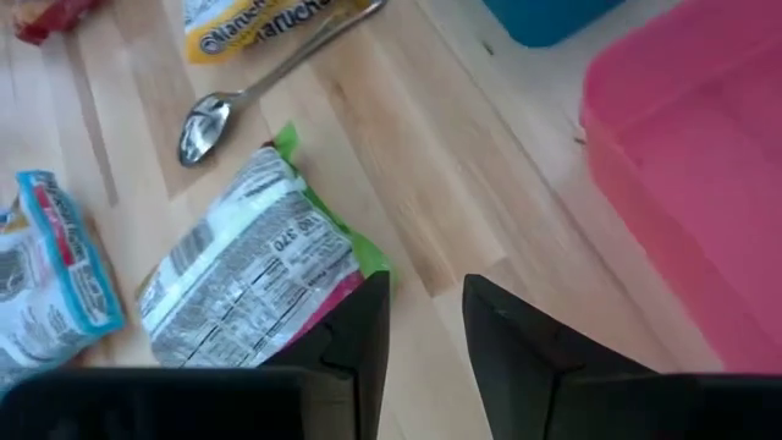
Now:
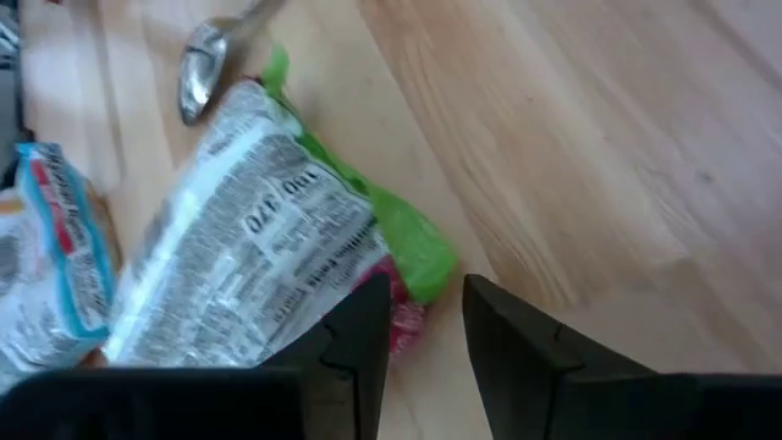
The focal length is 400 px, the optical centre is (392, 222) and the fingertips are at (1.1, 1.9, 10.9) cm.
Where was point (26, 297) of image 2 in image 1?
[35, 301]
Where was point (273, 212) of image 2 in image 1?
[291, 239]
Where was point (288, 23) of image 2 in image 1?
[275, 102]
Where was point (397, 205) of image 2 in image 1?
[365, 242]
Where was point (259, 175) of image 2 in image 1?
[284, 216]
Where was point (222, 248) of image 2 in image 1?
[255, 258]
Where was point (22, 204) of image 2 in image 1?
[26, 223]
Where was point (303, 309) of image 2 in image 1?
[304, 300]
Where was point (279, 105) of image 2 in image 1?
[290, 167]
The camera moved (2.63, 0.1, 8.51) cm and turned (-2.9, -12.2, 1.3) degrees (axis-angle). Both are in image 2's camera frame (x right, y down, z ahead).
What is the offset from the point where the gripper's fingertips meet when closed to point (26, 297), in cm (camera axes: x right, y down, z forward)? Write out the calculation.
In image 1: (35, 301)
Lens distortion: small
Without the rotation = (35, 301) rotated by (2.9, 12.2, -1.3) degrees = (169, 276)
Parallax in x = 169 - 26 = 143 px
Pixels from centre = 169 - 392 = -223 px
Depth = (focal length * move right - pixels from centre * move ahead) / parallax = (400 * 2.63 - (-223) * 8.51) / 143 = (1052 - (-1897.73)) / 143 = 2949.73 / 143 = 20.6 cm
Right of the camera: about -19.1 cm
Down from the camera: about 3.9 cm
Offset = (right, down, depth) - fingertips = (-19.1, 3.9, 20.6) - (1.1, 1.9, 10.9) = (-20.2, 2.0, 9.7) cm
Between the fingers? no
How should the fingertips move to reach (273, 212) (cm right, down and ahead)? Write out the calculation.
In image 1: (291, 239)
Lens distortion: small
Without the rotation = (291, 239) rotated by (2.9, 12.2, -1.3) degrees = (378, 220)
Parallax in x = 378 - 273 = 105 px
Pixels from centre = 378 - 392 = -14 px
Depth = (focal length * move right - pixels from centre * move ahead) / parallax = (400 * 2.63 - (-14) * 8.51) / 105 = (1052 - (-119.14)) / 105 = 1171.14 / 105 = 11.2 cm
Right of the camera = (x - centre x) * depth / focal length = (273 - 392) * 11.2 / 400 = -3.3 cm
Down from the camera = (y - centre y) * depth / focal length = (212 - 222) * 11.2 / 400 = -0.3 cm
Offset = (right, down, depth) - fingertips = (-3.3, -0.3, 11.2) - (1.1, 1.9, 10.9) = (-4.4, -2.2, 0.3) cm
Between the fingers? no
